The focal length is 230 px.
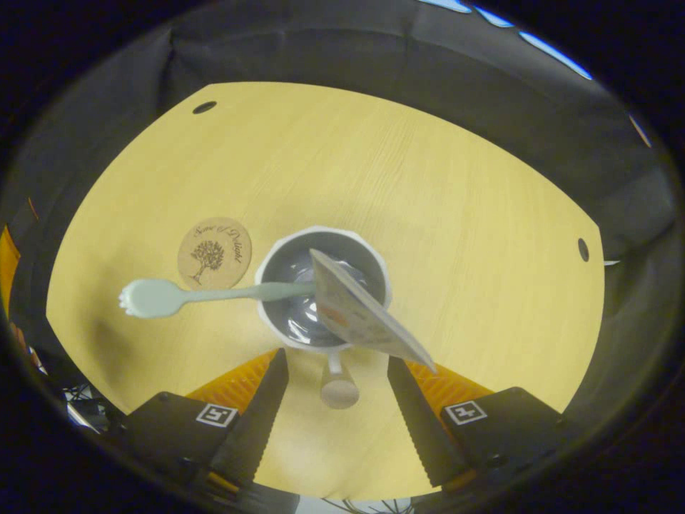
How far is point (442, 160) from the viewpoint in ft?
0.97

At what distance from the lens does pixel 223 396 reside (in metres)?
0.08

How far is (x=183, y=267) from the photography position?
0.710 feet

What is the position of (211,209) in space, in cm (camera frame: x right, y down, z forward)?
(-16.0, -6.7, 24.2)

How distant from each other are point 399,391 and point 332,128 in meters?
0.37

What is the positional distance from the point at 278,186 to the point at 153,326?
25.1 centimetres

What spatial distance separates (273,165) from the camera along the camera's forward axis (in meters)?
0.27

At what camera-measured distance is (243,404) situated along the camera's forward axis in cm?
7.4

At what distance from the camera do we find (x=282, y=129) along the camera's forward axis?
0.29 m

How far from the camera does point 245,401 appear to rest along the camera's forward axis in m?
0.08

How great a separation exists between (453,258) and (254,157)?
11.66 inches

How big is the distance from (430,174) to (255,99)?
0.38 meters

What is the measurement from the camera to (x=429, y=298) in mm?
226

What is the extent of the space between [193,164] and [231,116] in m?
0.14

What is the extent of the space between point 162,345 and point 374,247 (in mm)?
282

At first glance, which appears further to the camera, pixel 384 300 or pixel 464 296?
pixel 464 296

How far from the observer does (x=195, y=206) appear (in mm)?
242

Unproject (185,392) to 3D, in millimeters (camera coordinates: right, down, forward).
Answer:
(-182, 177, 170)

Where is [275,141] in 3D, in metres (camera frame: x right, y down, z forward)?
(-0.096, -0.191, 0.284)

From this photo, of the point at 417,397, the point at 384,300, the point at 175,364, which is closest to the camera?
the point at 417,397

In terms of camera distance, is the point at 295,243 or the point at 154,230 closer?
the point at 295,243

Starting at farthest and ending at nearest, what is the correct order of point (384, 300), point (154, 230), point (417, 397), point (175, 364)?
point (154, 230) → point (175, 364) → point (384, 300) → point (417, 397)

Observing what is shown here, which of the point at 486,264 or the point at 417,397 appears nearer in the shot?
the point at 417,397
